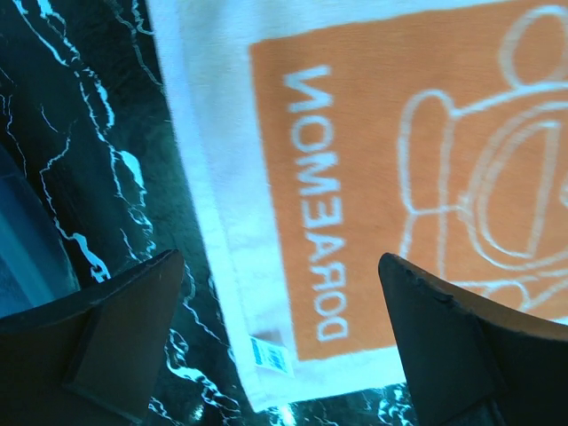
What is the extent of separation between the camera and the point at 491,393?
7.0 cm

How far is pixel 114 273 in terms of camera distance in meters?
0.26

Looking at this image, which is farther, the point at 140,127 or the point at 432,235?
the point at 432,235

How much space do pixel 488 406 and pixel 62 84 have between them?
0.823ft

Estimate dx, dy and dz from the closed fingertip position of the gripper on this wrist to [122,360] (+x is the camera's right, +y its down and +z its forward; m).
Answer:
(-0.043, 0.021, -0.054)

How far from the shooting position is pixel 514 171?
0.802 feet

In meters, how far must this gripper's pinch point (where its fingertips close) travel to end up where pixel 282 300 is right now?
0.14

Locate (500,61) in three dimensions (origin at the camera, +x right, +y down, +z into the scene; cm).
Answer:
(13.5, -9.7, 21.4)

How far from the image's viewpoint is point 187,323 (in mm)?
283

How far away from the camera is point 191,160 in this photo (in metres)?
0.23

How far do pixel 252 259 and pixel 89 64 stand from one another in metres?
0.16

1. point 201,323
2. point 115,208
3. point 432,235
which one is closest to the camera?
point 115,208

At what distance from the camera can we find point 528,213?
25.9cm

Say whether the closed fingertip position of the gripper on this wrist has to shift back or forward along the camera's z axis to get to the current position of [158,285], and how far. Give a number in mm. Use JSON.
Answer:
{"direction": "back", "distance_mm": 28}

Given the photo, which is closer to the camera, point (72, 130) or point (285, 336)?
point (72, 130)

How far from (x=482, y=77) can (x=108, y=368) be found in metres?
0.25

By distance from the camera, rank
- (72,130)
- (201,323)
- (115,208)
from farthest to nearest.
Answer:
(201,323) → (115,208) → (72,130)

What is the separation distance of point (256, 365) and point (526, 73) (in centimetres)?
29.8

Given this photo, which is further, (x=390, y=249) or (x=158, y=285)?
(x=390, y=249)

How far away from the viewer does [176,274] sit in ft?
0.46

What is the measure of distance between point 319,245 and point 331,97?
10.5 cm

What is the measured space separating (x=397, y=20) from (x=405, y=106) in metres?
0.05

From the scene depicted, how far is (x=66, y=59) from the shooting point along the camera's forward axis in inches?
7.88

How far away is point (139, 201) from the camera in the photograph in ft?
0.78

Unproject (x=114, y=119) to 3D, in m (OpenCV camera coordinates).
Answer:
(-0.107, -0.061, 0.215)

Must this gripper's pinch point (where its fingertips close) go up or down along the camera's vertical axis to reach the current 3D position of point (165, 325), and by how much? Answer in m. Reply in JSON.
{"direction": "down", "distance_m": 0.021}

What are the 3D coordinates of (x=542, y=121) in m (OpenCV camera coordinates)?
(0.174, -0.064, 0.231)
